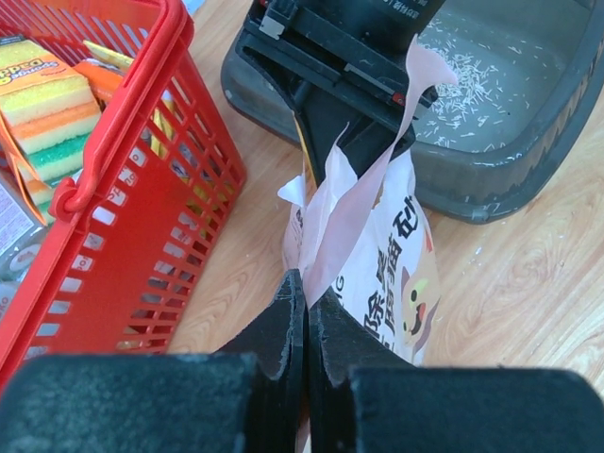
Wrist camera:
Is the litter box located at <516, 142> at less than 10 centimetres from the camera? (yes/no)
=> no
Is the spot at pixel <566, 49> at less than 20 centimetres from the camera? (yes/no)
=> no
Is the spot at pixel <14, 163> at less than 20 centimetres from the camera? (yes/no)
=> no
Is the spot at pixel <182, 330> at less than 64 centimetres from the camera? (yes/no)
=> yes
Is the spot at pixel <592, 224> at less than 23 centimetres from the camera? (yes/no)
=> no
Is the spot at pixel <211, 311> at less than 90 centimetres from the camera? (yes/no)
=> yes
